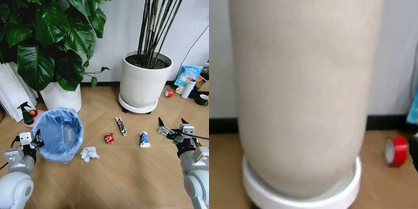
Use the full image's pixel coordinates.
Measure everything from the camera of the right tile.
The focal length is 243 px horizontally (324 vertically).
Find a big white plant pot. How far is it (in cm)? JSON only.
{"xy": [304, 83], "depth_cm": 54.3}
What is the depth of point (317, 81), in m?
0.541
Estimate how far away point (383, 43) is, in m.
1.076
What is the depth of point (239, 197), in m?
0.862
